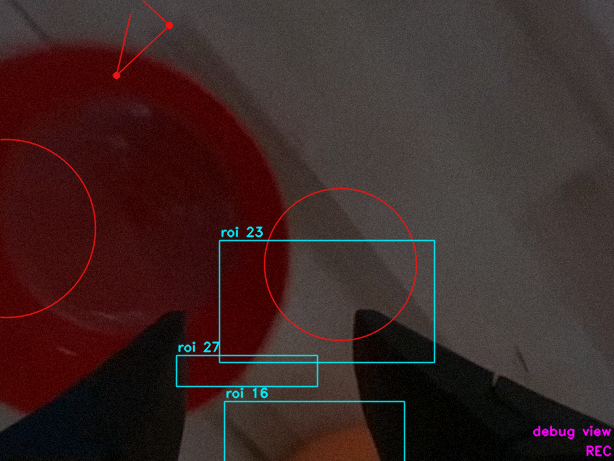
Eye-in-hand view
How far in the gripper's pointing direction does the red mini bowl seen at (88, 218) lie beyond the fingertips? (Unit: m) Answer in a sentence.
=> The forward distance from the fingertips along the tool axis to the red mini bowl seen at (88, 218) is 0.093 m.
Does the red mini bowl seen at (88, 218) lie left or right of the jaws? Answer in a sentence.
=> Relative to my fingers, the red mini bowl seen at (88, 218) is on my left.
